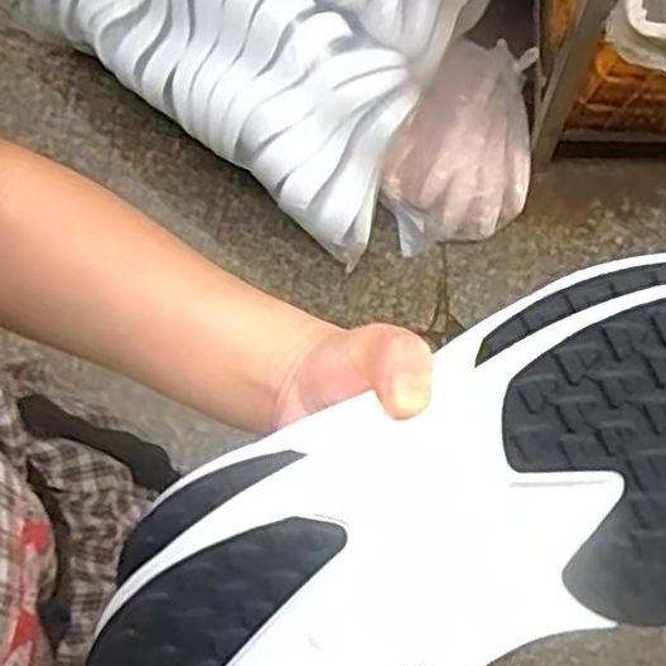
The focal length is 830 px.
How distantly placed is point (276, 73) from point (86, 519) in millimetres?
955

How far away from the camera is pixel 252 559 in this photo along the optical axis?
0.259m

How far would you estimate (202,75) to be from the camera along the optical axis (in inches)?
50.93

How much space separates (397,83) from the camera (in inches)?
48.71

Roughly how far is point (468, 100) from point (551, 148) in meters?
0.196

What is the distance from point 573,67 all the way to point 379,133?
1.105 feet

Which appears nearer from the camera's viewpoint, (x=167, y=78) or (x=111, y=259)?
(x=111, y=259)

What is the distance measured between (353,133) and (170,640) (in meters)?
1.083

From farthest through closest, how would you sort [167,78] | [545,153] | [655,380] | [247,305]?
[545,153] → [167,78] → [247,305] → [655,380]

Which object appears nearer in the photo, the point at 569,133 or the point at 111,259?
the point at 111,259

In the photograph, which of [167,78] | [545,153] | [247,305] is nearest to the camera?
[247,305]

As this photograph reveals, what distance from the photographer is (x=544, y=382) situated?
0.256 metres

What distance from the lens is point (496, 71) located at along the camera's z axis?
1.433 m

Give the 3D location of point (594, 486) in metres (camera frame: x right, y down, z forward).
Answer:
(0.083, 0.048, 0.267)

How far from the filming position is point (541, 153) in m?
1.467

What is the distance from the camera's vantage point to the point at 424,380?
0.942 feet

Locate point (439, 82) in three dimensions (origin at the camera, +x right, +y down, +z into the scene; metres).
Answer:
(0.183, -0.430, 1.386)

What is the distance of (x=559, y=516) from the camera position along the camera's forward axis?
0.269 m

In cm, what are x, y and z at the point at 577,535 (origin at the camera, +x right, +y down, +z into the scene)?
(7.8, 6.4, 27.0)

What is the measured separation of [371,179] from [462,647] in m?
1.076

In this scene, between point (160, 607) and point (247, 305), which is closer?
point (160, 607)

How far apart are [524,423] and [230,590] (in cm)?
10.2

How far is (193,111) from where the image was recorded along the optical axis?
4.317 feet
